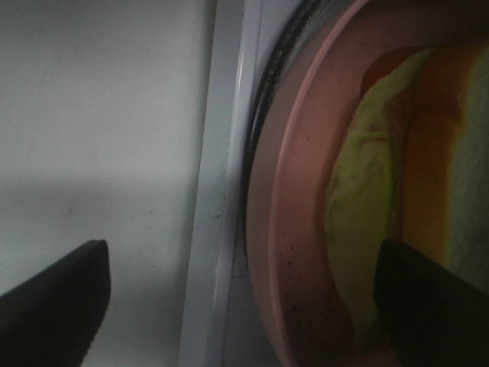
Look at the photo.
- The pink plate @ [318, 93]: how far in front of the fingers, along the direction the hand points?
[A] 5.7in [B] 3.1in [C] 1.6in
- [B]
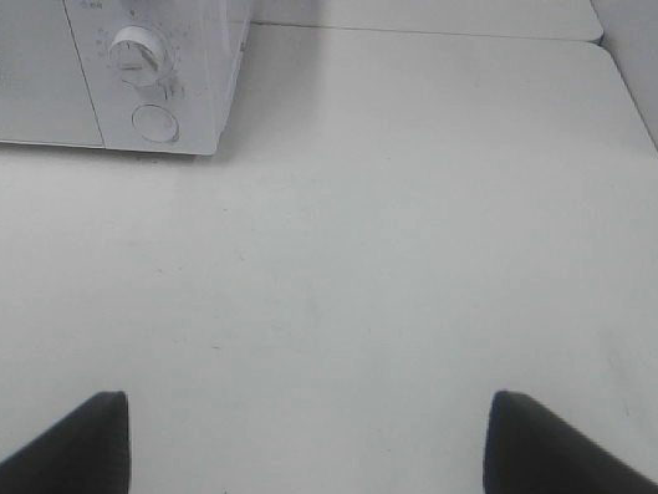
- The microwave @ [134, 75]: how far in front of the fingers, along the direction the hand points?
[A] 7.4in [B] 14.4in [C] 3.8in
- [B]
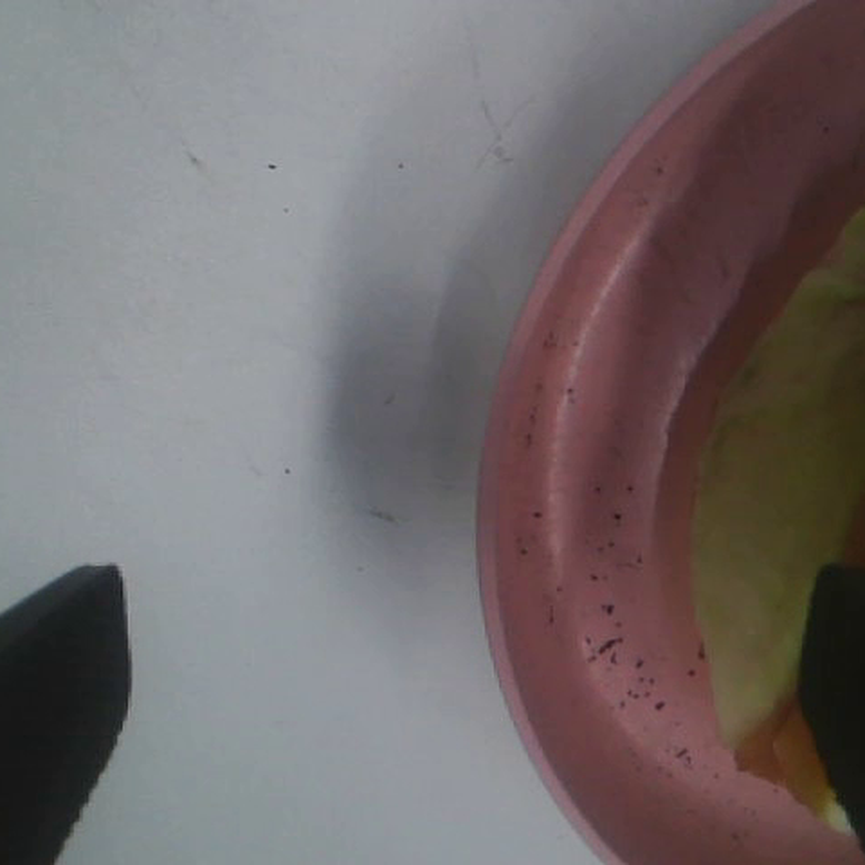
- The pink plate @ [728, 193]: how far in front of the fingers, along the direction the hand points?
[A] 1.3in [B] 1.9in [C] 0.9in [D] 2.8in
- [D]
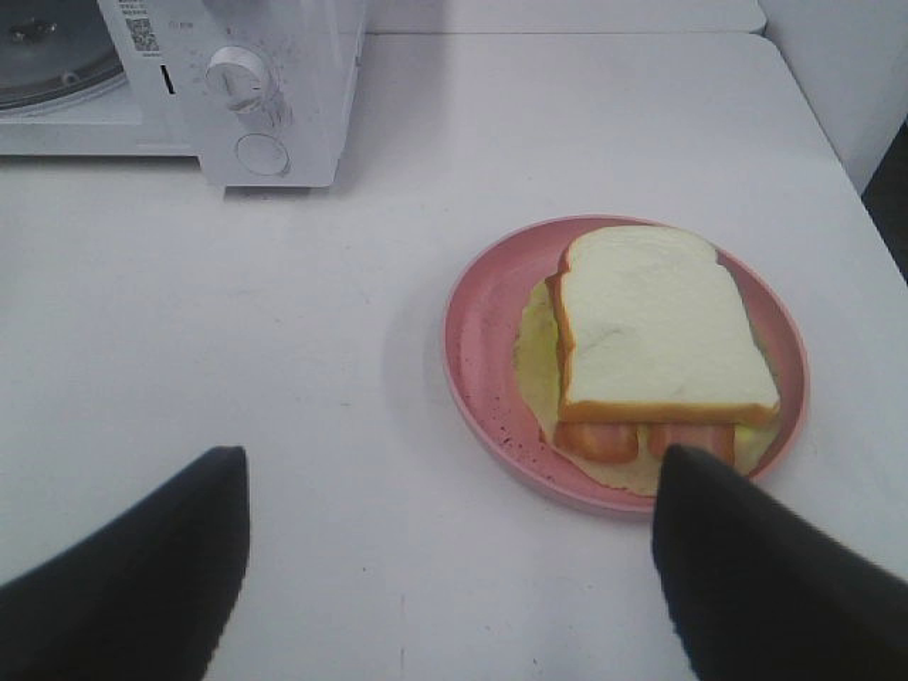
- The sandwich: how far in front of the fingers, along the direction the hand points?
[A] 9.5in [B] 4.6in
- [A]
